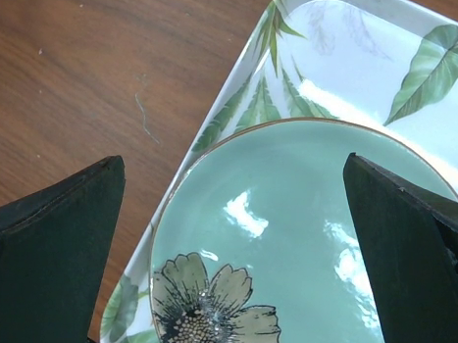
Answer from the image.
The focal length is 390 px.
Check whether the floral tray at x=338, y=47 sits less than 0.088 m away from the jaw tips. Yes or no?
No.
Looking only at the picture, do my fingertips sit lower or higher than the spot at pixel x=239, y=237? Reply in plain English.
In the picture, the fingertips appear higher than the spot at pixel x=239, y=237.
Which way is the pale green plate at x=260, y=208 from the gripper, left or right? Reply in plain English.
The pale green plate at x=260, y=208 is positioned to the gripper's right.
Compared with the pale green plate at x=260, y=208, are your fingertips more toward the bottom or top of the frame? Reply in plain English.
The fingertips are closer to the top edge than the pale green plate at x=260, y=208.
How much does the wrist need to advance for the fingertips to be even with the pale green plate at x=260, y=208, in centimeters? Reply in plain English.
To be level with the pale green plate at x=260, y=208, the gripper must still advance 3.1 cm.
